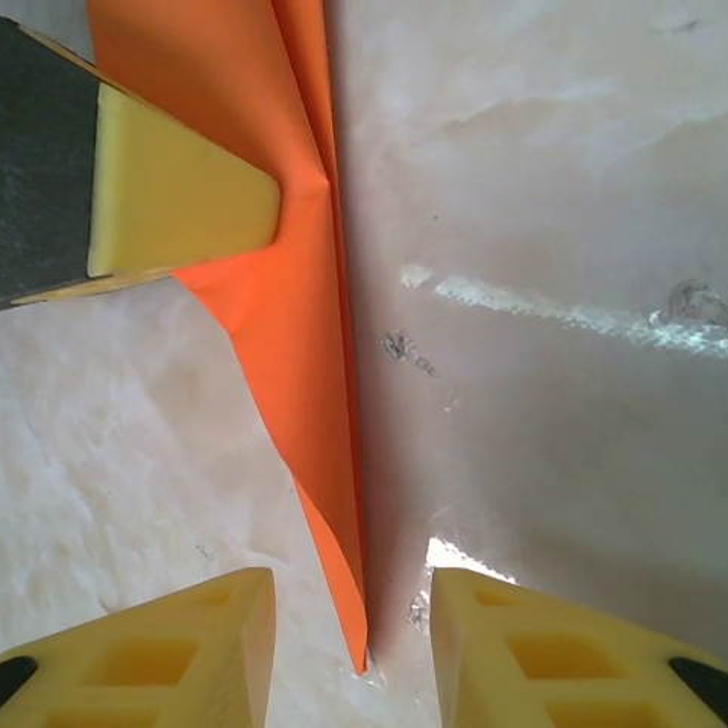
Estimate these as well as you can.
### What horizontal-and-vertical displacement aligns the gripper with the orange sheet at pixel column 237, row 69? Measure in inches.
0.9 to the left / 3.0 up

### Along the tool's pointing axis, how far past the tip is the orange sheet? Measure in inches. Leave out the unit.
2.8

